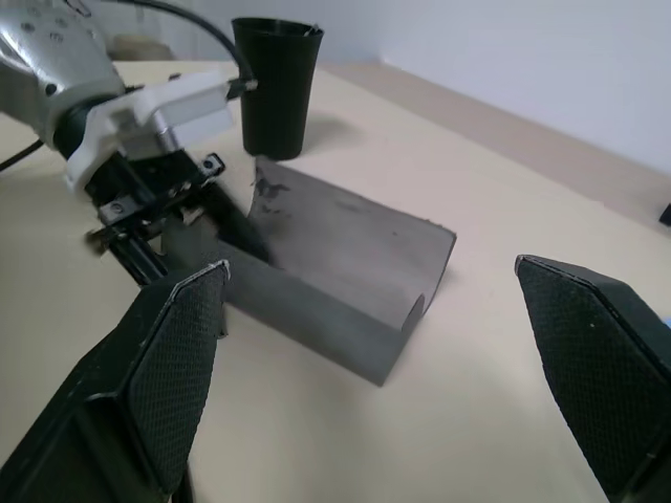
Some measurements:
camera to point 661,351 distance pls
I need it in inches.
2.3
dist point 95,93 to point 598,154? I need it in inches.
23.4
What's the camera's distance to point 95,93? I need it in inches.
8.5
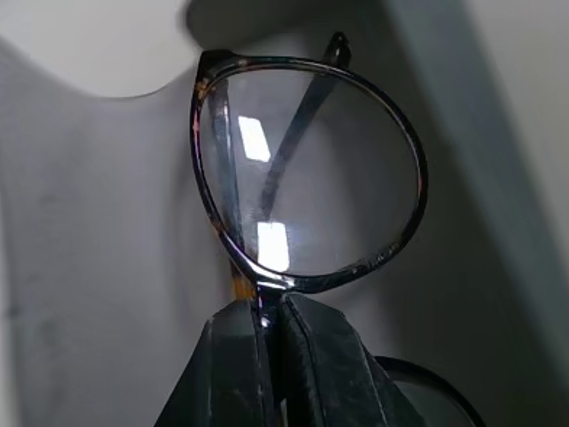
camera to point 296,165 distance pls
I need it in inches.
5.0
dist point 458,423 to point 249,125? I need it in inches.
2.9
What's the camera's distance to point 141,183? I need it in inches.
6.0
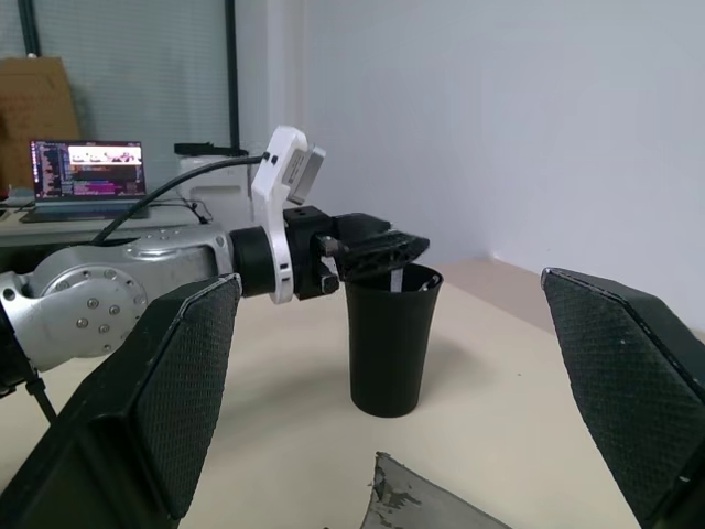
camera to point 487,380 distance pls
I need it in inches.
16.0
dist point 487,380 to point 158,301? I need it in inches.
15.0
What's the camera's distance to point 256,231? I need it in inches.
11.7
